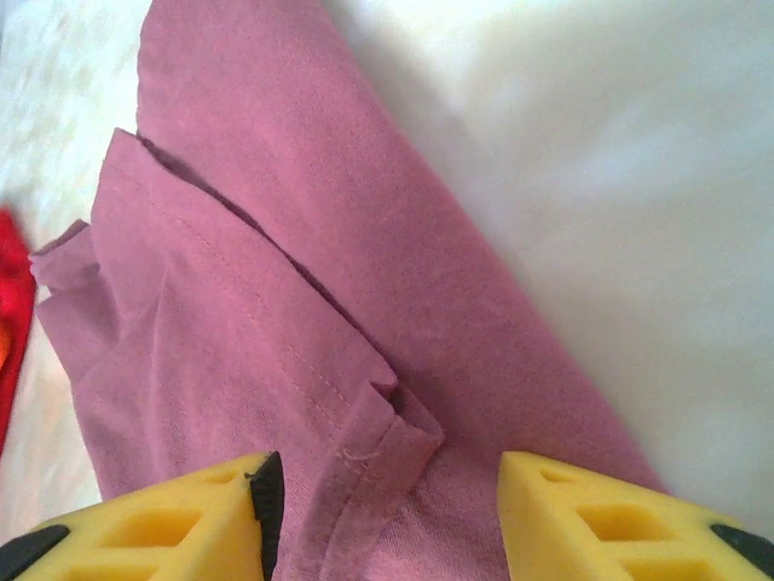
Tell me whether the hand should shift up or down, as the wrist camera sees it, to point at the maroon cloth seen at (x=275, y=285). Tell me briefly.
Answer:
Needs to go up.
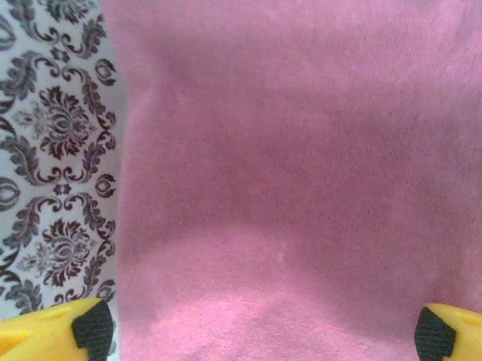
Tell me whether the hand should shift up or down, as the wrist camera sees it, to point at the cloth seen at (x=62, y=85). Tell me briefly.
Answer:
Needs to go up.
